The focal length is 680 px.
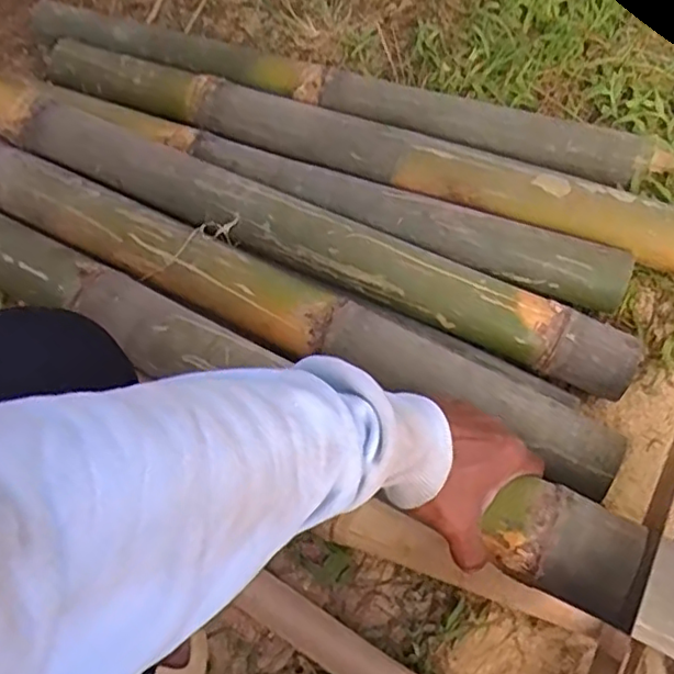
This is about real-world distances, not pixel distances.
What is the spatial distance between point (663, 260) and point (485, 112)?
0.221m

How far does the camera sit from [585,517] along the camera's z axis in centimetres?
43.1

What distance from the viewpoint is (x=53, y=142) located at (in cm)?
63.6

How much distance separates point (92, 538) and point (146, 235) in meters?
0.373

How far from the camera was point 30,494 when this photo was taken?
0.784 feet

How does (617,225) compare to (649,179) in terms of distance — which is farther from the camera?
(649,179)

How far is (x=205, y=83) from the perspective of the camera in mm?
687

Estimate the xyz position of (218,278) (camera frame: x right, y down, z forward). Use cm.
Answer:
(-10.3, -5.1, 58.7)

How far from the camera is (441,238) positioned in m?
0.615

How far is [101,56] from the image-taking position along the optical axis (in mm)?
705

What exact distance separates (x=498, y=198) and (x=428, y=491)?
0.324 meters

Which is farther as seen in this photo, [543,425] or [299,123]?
[299,123]

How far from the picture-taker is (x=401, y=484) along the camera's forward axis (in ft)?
1.366

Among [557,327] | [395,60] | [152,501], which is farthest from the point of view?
[395,60]

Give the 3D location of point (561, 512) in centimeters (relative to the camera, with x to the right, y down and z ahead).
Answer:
(14.4, 11.3, 43.5)

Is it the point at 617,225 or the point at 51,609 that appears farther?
the point at 617,225

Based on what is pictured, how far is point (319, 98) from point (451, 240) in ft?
0.710

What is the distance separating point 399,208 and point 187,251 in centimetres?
19.5

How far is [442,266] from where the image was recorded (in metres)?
0.592

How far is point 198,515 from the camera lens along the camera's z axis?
0.304 metres

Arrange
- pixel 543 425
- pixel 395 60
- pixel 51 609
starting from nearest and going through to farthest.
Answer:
pixel 51 609 < pixel 543 425 < pixel 395 60

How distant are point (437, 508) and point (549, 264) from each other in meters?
0.269

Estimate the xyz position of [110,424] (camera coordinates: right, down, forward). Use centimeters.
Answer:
(-9.1, 3.5, 27.2)
